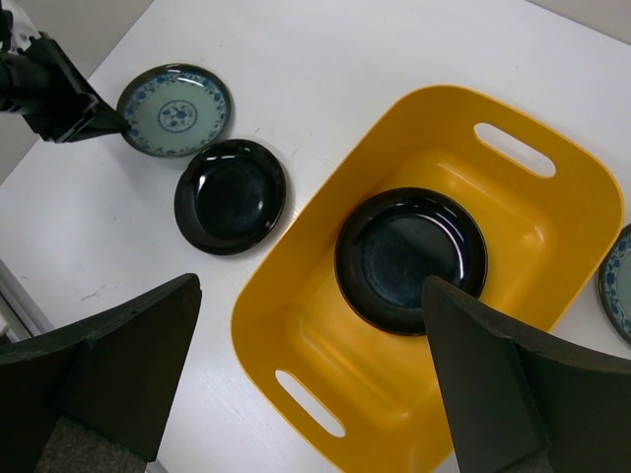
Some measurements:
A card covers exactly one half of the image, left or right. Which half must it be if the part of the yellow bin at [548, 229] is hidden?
right
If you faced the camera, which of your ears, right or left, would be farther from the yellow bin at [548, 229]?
right
